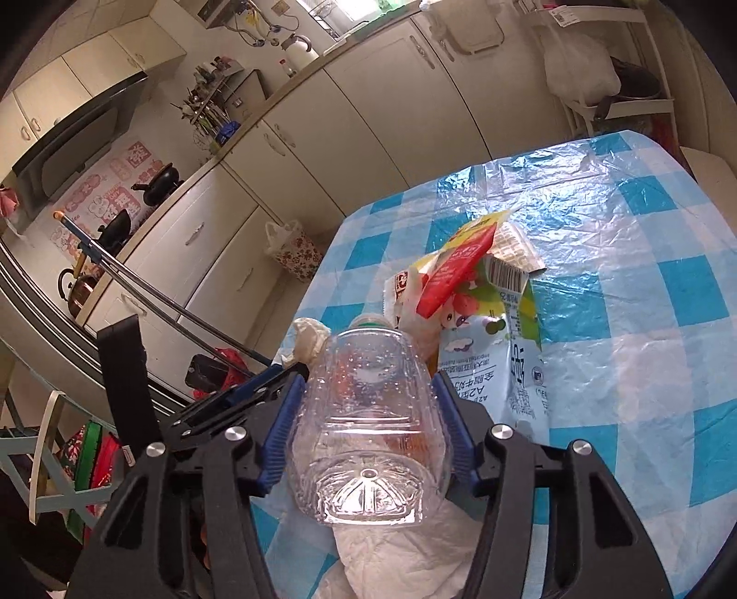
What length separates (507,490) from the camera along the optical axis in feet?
0.169

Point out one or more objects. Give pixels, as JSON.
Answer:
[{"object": "empty clear plastic bottle", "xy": [368, 414]}]

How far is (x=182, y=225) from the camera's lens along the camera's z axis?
0.987 meters

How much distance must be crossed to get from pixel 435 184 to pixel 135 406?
39.2 centimetres

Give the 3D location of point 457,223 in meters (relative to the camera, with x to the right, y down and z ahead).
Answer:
(0.092, -0.088, 0.276)

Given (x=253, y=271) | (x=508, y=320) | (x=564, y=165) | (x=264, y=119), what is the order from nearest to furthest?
(x=508, y=320) < (x=564, y=165) < (x=264, y=119) < (x=253, y=271)

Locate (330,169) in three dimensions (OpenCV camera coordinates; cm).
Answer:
(-16.5, -59.1, 109.4)

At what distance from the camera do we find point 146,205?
119.1 cm

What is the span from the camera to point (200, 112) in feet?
4.000

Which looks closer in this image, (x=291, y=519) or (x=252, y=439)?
(x=252, y=439)

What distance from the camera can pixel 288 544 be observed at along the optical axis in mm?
152

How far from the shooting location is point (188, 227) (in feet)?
3.319

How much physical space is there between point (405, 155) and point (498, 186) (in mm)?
822

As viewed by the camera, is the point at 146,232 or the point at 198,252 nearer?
the point at 146,232

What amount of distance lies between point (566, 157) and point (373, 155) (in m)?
0.904

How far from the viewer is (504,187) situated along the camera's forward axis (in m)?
0.264

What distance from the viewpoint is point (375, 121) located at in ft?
2.847

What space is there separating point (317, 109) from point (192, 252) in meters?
0.776
